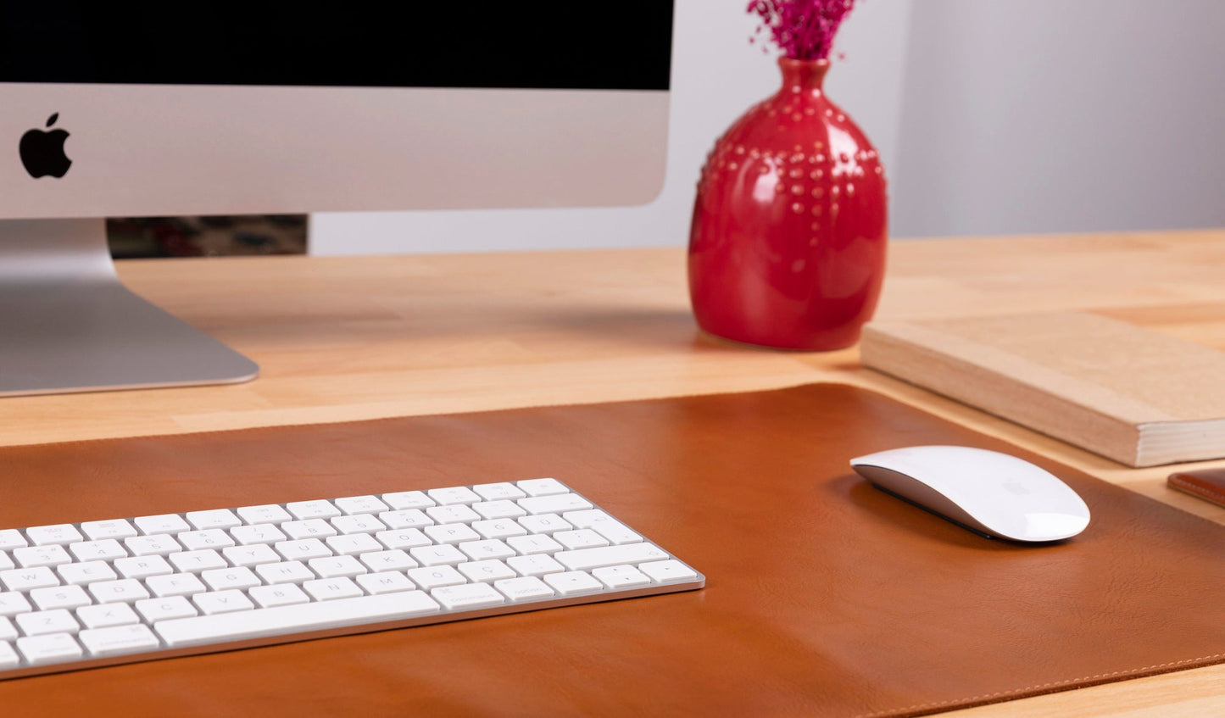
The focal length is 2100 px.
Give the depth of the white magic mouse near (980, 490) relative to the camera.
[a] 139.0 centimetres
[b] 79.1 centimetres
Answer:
[b] 79.1 centimetres
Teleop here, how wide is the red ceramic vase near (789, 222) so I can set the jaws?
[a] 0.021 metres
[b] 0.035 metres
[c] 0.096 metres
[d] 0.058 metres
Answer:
[c] 0.096 metres
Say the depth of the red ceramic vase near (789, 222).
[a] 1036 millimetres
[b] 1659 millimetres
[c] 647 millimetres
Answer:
[a] 1036 millimetres
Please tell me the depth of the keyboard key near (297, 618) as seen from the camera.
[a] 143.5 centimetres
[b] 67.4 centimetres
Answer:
[b] 67.4 centimetres
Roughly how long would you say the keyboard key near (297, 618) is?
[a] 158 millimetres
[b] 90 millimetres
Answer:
[b] 90 millimetres
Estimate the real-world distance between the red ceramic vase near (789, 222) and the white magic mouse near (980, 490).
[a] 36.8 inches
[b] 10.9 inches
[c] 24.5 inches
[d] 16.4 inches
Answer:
[b] 10.9 inches
